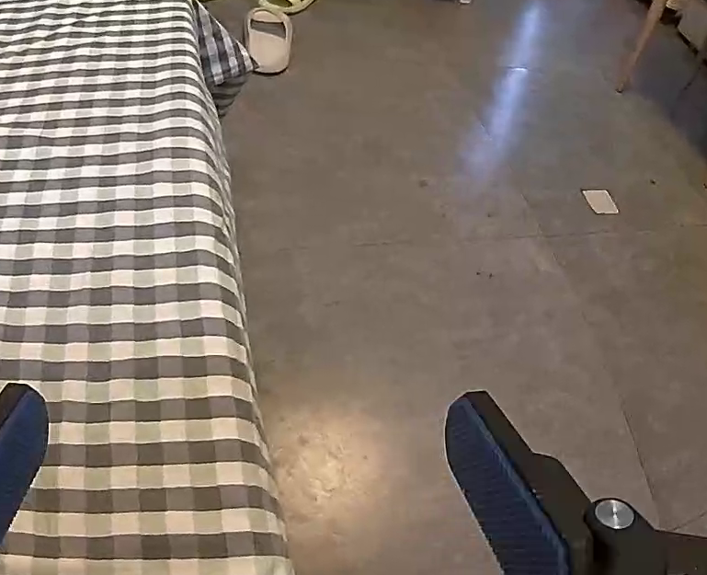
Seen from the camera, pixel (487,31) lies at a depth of 156 centimeters.
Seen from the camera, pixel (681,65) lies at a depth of 180 centimeters.
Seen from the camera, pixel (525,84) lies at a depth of 141 centimeters.
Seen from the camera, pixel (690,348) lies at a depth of 97 centimeters.
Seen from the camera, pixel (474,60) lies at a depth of 143 centimeters.
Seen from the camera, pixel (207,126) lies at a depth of 32 centimeters.
